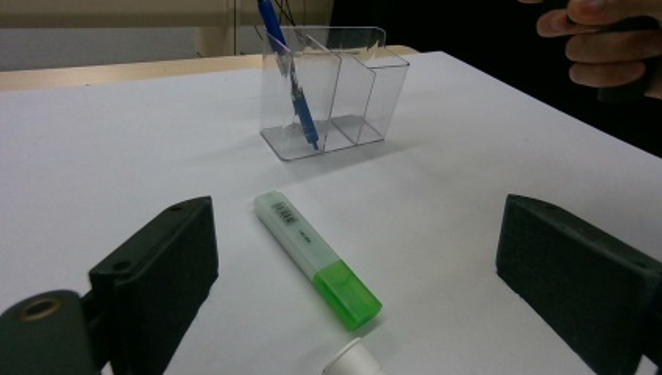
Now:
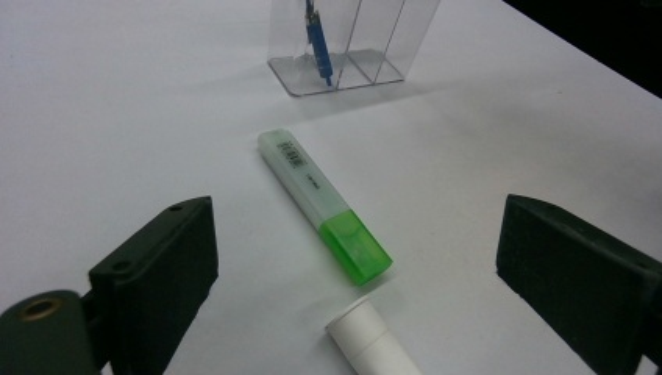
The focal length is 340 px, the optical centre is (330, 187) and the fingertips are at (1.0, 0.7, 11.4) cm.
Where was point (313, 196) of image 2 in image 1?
[306, 250]
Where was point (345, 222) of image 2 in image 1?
[336, 272]
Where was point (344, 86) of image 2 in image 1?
[329, 149]
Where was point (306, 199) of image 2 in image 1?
[300, 253]
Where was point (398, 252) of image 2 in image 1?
[388, 296]
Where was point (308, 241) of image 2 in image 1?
[304, 292]
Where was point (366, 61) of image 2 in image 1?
[347, 125]
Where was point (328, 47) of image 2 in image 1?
[313, 116]
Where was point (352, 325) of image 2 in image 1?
[345, 367]
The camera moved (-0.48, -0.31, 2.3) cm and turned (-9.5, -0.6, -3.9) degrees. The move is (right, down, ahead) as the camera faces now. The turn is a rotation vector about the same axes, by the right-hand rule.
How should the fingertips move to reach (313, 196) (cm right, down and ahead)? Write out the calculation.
Same point in image 1: (306, 250)
Lens distortion: small
Corrected for the turn = (306, 250) rotated by (9.5, 0.6, 3.9) degrees = (308, 191)
Parallax in x = 308 - 313 = -5 px, too small to triangulate
Depth ~ 20.4 cm
Right of the camera = (x - centre x) * depth / focal length = (313 - 330) * 20.4 / 340 = -1.0 cm
Down from the camera = (y - centre y) * depth / focal length = (196 - 187) * 20.4 / 340 = 0.5 cm
Offset = (right, down, depth) - fingertips = (-1.0, 0.5, 20.4) - (1.0, 0.7, 11.4) = (-2.0, -0.2, 9.0) cm
If I closed now, would that point be between the fingertips? no
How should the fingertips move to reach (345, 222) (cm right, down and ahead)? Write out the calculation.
Same point in image 1: (336, 272)
Lens distortion: small
Corrected for the turn = (336, 272) rotated by (9.5, 0.6, 3.9) degrees = (336, 214)
Parallax in x = 336 - 345 = -9 px, too small to triangulate
Depth ~ 19.6 cm
Right of the camera = (x - centre x) * depth / focal length = (345 - 330) * 19.6 / 340 = 0.9 cm
Down from the camera = (y - centre y) * depth / focal length = (222 - 187) * 19.6 / 340 = 2.0 cm
Offset = (right, down, depth) - fingertips = (0.9, 2.0, 19.6) - (1.0, 0.7, 11.4) = (-0.1, 1.3, 8.2) cm
If I closed now, would that point be between the fingertips? no
